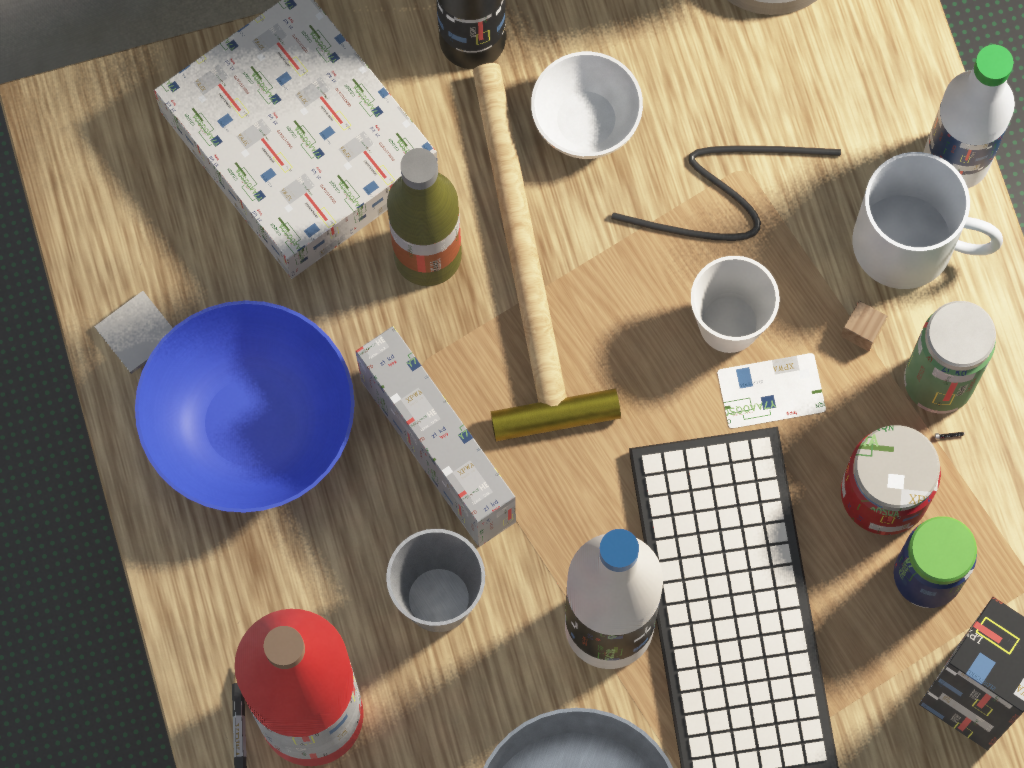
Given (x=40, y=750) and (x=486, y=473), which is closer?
(x=486, y=473)

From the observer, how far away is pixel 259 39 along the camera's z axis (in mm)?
2714

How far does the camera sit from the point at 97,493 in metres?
3.406

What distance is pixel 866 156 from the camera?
9.000ft

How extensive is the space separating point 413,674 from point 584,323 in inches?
13.53

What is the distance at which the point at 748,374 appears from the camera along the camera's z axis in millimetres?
2688

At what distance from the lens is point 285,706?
236.2cm

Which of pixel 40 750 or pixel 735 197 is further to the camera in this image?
pixel 40 750

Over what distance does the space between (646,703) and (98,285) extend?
1.984ft

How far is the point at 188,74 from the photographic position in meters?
2.706

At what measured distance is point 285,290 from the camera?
271.2 cm

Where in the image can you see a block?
(864, 326)

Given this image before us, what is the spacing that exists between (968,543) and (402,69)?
668 millimetres

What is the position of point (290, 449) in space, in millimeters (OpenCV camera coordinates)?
(-191, 57, 2668)

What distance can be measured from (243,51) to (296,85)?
0.187 feet

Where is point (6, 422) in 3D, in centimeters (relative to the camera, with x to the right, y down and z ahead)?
(-56.1, 4.3, 342.8)

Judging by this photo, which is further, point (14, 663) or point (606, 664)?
point (14, 663)

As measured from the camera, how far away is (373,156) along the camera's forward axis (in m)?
2.685
